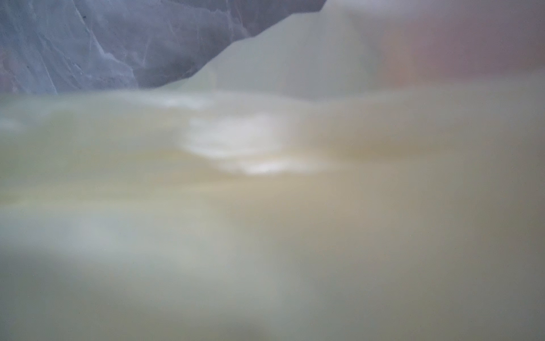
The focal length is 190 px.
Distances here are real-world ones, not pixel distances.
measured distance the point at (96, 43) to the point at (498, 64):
0.303 metres
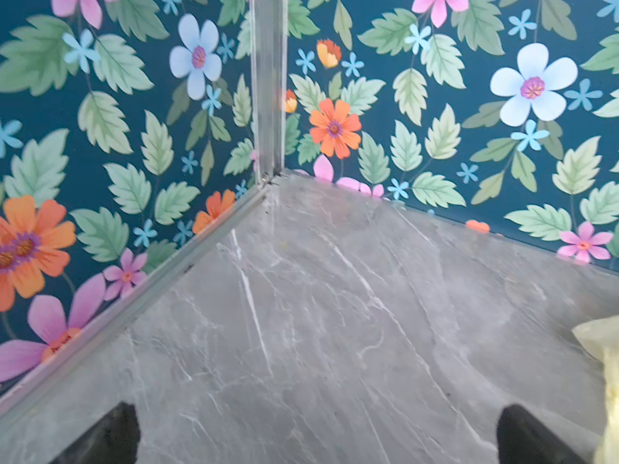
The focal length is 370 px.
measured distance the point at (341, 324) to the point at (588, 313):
0.277 metres
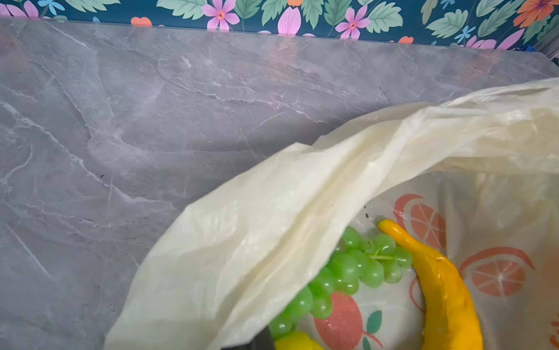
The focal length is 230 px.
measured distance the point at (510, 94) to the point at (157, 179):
0.290 metres
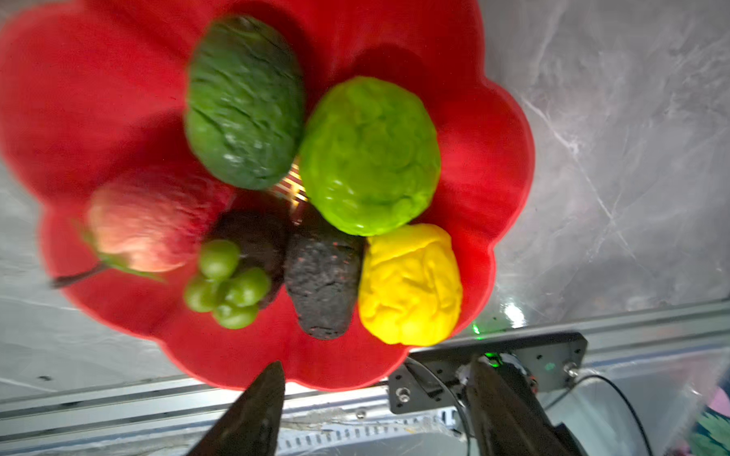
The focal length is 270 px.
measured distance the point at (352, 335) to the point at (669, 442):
0.484 metres
